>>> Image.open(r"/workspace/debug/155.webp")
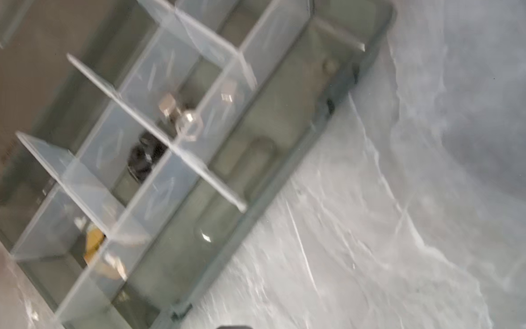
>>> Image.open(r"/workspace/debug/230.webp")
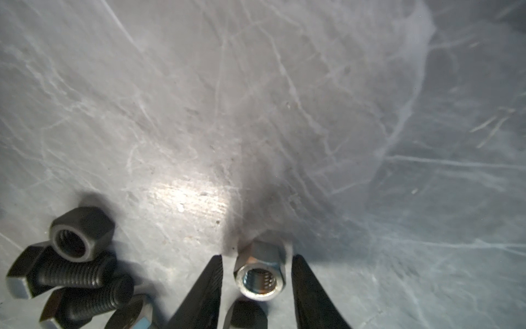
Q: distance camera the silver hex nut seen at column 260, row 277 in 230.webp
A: about 0.097 metres
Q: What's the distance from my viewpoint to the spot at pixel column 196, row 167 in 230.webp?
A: about 0.089 metres
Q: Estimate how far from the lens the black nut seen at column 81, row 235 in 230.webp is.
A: about 0.091 metres
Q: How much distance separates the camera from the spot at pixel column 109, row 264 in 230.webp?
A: about 0.106 metres
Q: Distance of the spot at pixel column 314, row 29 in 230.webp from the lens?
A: about 0.068 metres
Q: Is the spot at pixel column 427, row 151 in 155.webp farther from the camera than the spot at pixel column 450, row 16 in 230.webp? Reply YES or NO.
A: YES
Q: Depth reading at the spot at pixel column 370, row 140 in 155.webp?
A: about 0.232 metres
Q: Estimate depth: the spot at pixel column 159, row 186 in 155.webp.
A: about 0.206 metres
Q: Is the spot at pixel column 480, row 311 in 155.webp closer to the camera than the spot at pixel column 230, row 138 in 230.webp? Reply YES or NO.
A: NO
